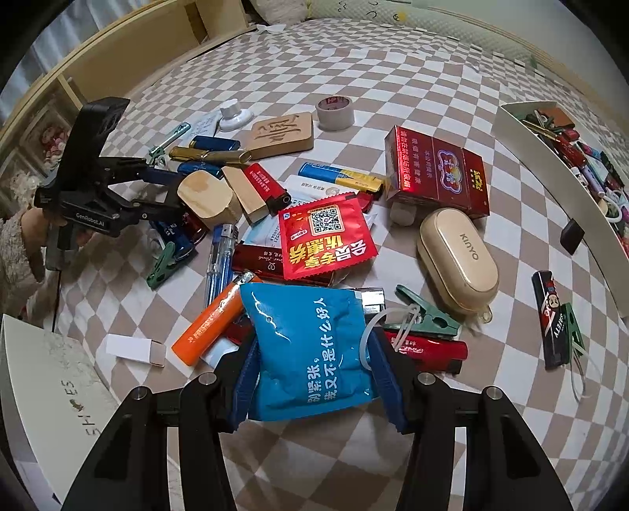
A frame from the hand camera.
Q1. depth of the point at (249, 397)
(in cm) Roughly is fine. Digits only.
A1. 8

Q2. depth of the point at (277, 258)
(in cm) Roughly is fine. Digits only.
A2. 17

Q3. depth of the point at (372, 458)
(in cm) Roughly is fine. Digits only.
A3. 12

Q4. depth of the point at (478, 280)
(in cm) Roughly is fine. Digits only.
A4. 12

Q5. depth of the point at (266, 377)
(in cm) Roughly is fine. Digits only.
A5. 10

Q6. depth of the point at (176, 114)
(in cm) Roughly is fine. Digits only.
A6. 34

